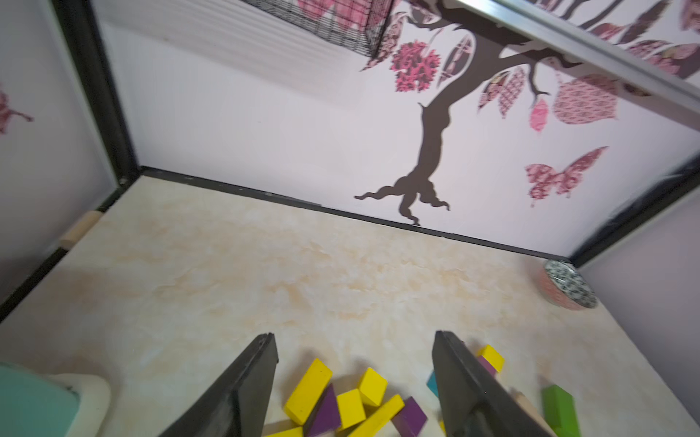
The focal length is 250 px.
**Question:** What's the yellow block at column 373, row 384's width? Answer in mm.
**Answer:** 35 mm

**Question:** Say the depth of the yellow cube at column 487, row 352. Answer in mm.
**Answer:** 400 mm

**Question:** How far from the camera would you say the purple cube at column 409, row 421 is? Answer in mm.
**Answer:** 305 mm

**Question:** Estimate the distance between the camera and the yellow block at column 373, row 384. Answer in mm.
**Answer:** 318 mm

